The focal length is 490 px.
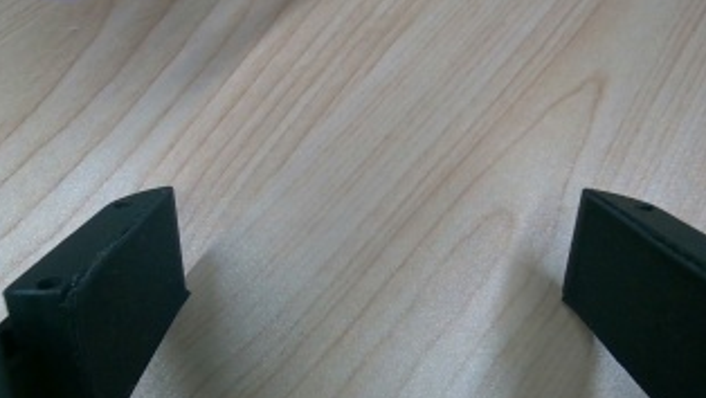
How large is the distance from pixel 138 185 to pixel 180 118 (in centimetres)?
2.0

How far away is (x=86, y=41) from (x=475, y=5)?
0.108 metres

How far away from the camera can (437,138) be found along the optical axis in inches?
4.73

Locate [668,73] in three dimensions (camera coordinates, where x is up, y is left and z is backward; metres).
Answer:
(0.033, -0.084, -0.133)

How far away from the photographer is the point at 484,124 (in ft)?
0.402

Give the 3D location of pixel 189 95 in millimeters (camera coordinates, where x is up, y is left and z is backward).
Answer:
(26, 42, -123)

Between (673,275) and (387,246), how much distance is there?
5.4 centimetres

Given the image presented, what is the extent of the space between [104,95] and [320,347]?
3.30 inches

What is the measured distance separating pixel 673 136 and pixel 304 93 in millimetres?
92

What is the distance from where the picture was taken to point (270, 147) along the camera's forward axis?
0.117m

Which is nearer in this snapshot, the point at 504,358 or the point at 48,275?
the point at 48,275

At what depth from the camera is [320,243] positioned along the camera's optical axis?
106 mm

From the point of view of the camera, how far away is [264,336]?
0.317 feet

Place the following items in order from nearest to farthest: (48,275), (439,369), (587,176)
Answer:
(48,275) → (439,369) → (587,176)

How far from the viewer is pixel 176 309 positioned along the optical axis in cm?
9.6

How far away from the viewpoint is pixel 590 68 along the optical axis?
13.2 centimetres

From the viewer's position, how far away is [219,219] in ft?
0.354

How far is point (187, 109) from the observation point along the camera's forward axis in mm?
121

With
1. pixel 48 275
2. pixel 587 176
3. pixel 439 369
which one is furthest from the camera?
pixel 587 176

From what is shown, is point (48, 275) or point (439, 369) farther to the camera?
point (439, 369)

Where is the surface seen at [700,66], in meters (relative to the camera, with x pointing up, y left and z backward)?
(0.036, -0.093, -0.134)

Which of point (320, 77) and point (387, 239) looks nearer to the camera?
point (387, 239)

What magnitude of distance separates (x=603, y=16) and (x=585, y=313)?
3.58 inches
